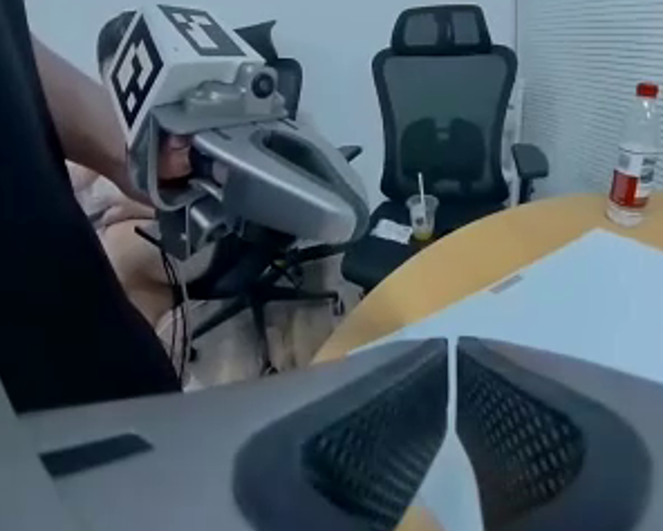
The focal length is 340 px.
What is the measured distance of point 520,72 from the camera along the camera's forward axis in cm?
112.8

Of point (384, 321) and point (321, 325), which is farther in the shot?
point (321, 325)

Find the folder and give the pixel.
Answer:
(637, 305)

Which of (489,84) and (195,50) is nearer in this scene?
(195,50)

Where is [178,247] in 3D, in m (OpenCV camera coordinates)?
(-0.111, -0.009, 0.257)

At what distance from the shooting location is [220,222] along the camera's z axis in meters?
0.24

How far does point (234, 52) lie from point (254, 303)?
131.2 cm

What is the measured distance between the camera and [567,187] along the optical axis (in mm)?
1068

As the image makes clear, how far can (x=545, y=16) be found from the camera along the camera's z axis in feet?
2.80

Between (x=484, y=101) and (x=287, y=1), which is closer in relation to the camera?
(x=484, y=101)

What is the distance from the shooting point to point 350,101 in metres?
1.40

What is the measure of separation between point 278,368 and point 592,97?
150.2cm

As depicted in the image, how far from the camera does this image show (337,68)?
1317 mm

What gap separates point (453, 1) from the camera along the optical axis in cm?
106.4

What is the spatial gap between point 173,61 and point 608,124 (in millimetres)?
1174

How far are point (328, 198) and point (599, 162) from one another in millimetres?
1151

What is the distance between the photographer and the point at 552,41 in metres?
0.87

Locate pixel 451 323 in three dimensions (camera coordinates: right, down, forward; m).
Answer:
(0.099, 0.053, 0.283)
